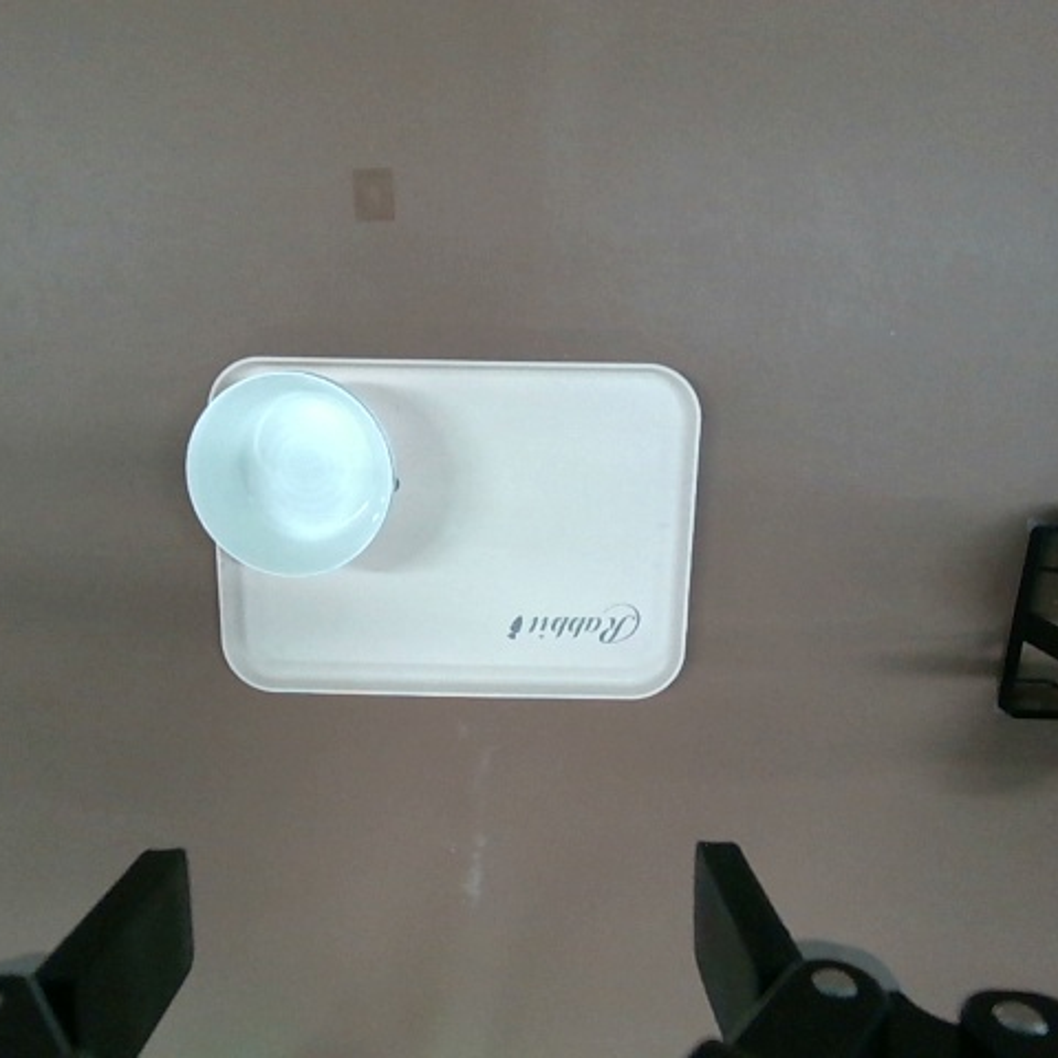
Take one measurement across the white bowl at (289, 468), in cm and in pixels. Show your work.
Real size: about 12.0 cm
Opposite edges: (257, 375), (323, 572)
Size in pixels = sqrt((323 - 257)^2 + (572 - 375)^2) = 208 px
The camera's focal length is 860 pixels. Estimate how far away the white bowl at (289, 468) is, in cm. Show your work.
Depth = focal length * real size / size in pixels = 860 * 12.0 / 208 = 49.6 cm
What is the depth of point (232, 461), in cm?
51.5
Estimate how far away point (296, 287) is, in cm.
52.3
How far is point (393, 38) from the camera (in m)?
0.49
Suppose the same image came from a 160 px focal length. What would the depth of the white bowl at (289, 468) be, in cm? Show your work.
Depth = focal length * real size / size in pixels = 160 * 12.0 / 208 = 9.2 cm
